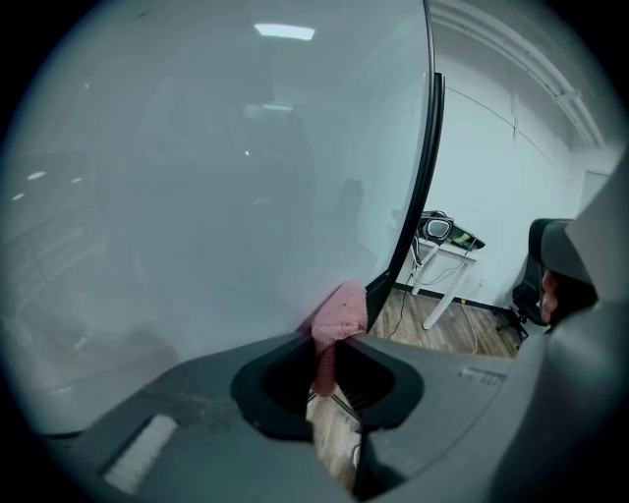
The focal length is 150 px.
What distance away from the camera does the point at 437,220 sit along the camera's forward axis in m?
0.689

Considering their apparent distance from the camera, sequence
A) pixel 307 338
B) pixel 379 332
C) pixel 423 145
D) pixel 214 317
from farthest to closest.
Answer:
pixel 379 332, pixel 423 145, pixel 307 338, pixel 214 317

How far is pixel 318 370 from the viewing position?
0.295ft

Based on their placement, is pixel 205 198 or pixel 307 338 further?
pixel 307 338

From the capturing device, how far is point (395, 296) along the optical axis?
1357 mm

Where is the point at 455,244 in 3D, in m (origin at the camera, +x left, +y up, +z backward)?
(-0.881, 0.061, -0.743)

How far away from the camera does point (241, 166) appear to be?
0.152ft

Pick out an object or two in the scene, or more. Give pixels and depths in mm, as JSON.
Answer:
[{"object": "pink cloth", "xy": [336, 319], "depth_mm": 95}]

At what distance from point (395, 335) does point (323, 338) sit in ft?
3.970

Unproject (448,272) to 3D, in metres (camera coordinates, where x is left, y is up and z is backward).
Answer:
(-1.030, -0.148, -0.936)

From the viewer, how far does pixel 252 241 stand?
6.1 cm

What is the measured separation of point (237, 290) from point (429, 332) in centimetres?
152.1

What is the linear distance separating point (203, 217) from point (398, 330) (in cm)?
133.8

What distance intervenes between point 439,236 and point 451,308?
118.6 cm

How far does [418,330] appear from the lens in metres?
1.018

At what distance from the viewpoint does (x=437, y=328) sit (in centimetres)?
103.4

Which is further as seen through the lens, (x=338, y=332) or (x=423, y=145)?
(x=423, y=145)

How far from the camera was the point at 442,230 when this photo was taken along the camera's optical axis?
27.30 inches
